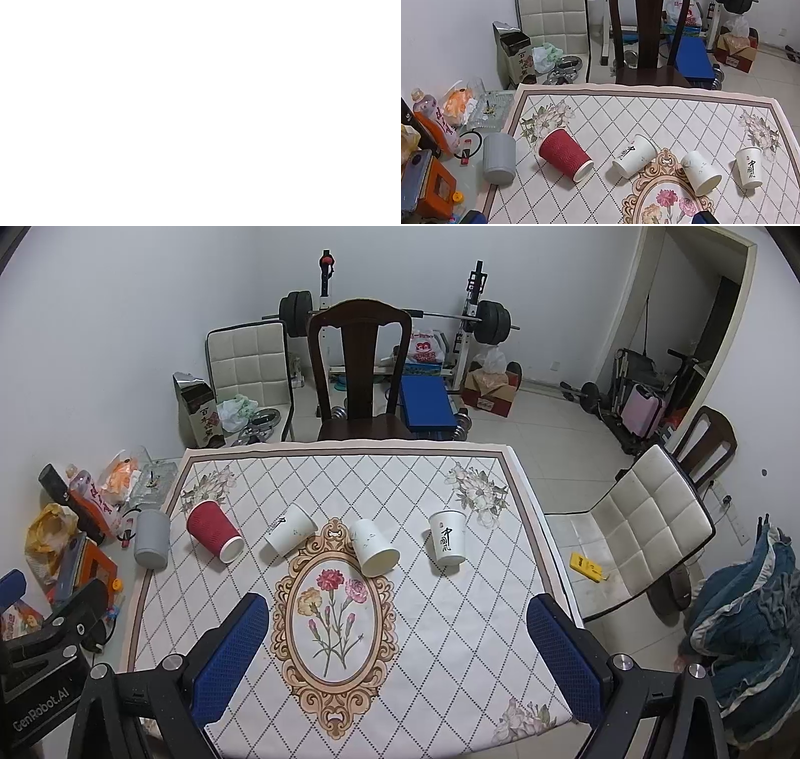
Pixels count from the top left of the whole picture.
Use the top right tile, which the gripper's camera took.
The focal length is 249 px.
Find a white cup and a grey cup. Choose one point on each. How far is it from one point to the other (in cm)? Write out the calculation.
White cup: at (633, 156), depth ~ 54.5 cm
Grey cup: at (499, 158), depth ~ 54.4 cm
Offset in the image plane ~ 30.4 cm
Depth offset = 54.5 - 54.4 = 0.1 cm
Straight-line distance = sqrt(offset in the image plane**2 + depth offset**2) = sqrt(30.4**2 + 0.1**2) = 30.4 cm
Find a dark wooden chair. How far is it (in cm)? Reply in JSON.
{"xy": [648, 27], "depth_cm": 118.8}
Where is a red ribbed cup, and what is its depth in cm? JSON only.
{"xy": [565, 154], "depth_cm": 54.7}
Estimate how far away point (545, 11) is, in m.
1.293
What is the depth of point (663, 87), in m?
0.760
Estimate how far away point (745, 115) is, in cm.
67.5
